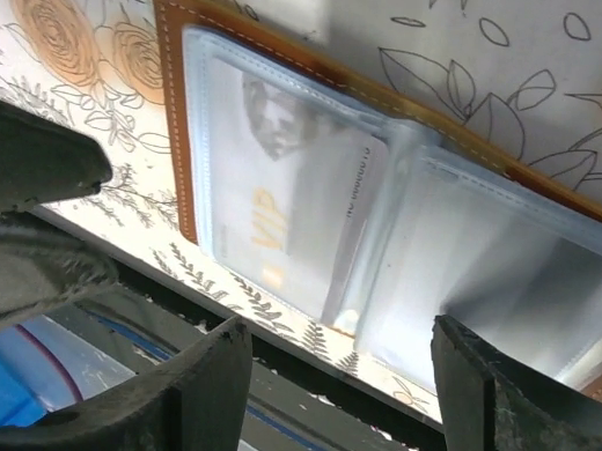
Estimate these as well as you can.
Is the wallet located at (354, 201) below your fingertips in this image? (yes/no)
No
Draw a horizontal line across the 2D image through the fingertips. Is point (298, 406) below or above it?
Below
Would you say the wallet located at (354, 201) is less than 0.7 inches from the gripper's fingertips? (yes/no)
No
